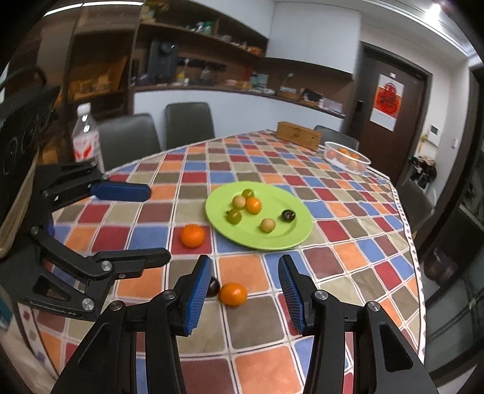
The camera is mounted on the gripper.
The green fruit near (234,216) is the target. Does the dark purple fruit near (215,282) need to go farther from the camera or closer to it to reach it? Answer with one word. farther
Is the orange near (192,237) too wide to fit between gripper fingers opened all the way to 2 centimetres? Yes.
As seen in the frame, should the green fruit near (234,216) be carried up or down to reach the dark purple fruit near (215,282)? down
Toward the orange near (192,237), how far does the green fruit near (234,216) need to go in each camera direction: left/right, up/down, forward/back? Report lengths in centimeters. Count left and down and forward as positive. [6.2, 3.0, -6.0]
